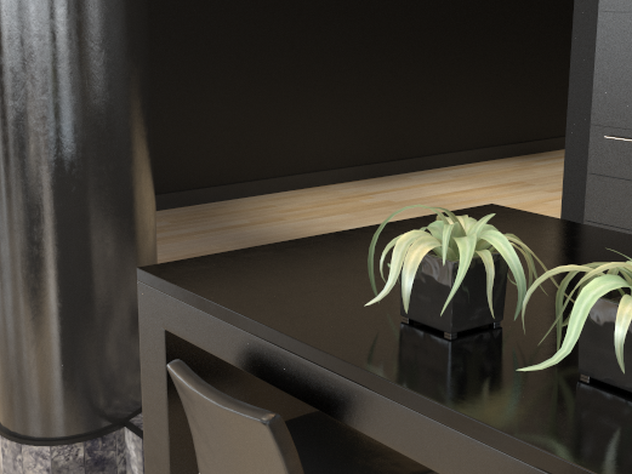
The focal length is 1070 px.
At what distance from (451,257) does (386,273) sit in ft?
1.39

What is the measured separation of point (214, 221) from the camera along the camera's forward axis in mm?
7718

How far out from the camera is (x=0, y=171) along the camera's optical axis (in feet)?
10.9

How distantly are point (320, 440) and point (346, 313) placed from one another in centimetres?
35

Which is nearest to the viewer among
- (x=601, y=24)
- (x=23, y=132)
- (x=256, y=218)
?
(x=23, y=132)

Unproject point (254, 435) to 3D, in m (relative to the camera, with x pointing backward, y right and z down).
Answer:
(-1.98, -0.12, 0.37)

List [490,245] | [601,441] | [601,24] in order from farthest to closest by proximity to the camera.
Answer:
[601,24] → [490,245] → [601,441]

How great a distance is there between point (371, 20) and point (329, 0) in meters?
0.48

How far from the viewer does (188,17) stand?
26.0 ft

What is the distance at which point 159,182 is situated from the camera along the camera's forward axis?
316 inches

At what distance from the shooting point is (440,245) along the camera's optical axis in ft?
6.53

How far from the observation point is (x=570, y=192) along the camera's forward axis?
5.46m

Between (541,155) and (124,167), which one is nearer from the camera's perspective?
(124,167)

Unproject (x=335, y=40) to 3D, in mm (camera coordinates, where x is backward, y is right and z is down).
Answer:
(-8800, 150, -1597)

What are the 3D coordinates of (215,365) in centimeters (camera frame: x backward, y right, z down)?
(-254, -24, 31)

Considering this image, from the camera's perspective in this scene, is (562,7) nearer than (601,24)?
No

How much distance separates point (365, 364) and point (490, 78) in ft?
27.5

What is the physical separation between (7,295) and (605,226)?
3035 mm

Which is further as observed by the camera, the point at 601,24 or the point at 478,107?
the point at 478,107

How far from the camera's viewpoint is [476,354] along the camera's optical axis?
6.39 feet

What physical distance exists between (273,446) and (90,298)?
1.69 m

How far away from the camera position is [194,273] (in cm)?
245

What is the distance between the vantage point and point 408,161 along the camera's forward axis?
9.52 m
